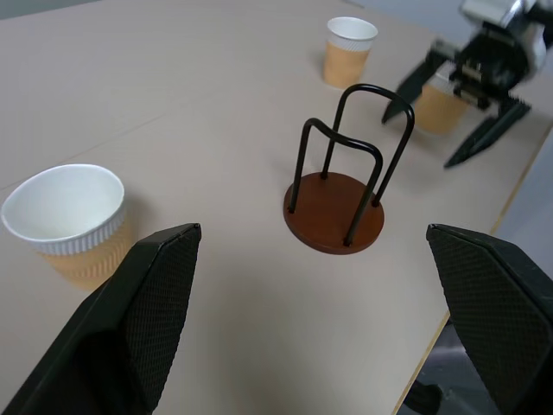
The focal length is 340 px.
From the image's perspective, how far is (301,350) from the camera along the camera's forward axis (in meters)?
0.262

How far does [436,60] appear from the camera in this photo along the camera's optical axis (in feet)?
1.012

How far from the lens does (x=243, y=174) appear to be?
1.226 ft

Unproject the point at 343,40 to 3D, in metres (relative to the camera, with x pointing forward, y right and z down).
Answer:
(0.451, 0.089, -0.225)

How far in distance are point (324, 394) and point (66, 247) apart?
20.2 cm

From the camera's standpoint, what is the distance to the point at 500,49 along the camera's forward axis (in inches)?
10.58

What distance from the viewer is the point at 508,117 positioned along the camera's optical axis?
0.272m

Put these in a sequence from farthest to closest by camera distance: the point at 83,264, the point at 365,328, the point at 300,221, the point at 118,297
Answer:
the point at 300,221
the point at 365,328
the point at 83,264
the point at 118,297

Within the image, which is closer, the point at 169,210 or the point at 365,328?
the point at 365,328

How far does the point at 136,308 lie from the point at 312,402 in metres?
0.221

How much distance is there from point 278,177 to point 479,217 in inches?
8.75

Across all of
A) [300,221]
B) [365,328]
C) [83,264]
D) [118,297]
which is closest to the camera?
[118,297]

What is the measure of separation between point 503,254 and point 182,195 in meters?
0.309

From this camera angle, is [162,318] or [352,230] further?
[352,230]

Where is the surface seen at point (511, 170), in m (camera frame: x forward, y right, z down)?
(0.416, 0.289, -0.047)

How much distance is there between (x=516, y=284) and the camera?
66mm

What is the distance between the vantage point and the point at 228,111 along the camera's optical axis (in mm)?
445

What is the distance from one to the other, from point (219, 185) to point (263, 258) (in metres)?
0.098

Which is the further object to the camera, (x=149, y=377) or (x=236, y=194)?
(x=236, y=194)

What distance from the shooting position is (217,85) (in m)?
0.486

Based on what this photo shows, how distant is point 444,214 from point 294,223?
0.548 feet

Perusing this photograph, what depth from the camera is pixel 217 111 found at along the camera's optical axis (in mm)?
445

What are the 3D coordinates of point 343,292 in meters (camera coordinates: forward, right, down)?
(0.297, 0.058, 0.073)
